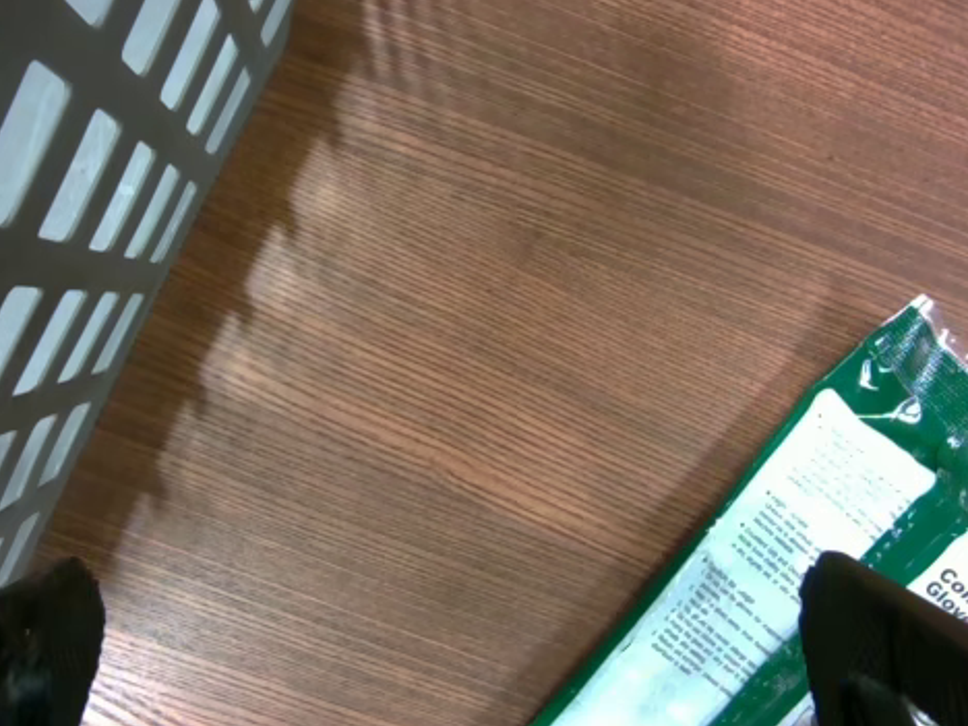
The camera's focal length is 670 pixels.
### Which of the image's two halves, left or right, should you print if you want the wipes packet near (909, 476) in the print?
right

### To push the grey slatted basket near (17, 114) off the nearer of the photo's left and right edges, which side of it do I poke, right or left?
right

